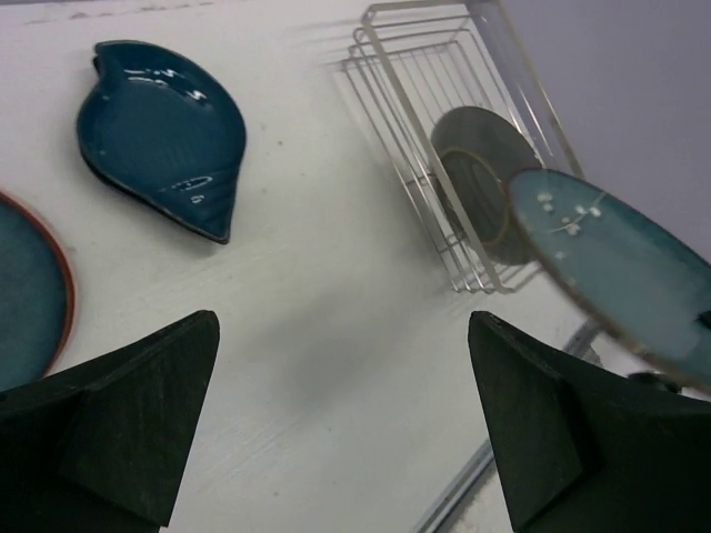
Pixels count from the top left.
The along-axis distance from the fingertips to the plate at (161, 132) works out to 29 cm.
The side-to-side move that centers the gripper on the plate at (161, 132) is 19 cm to the left.
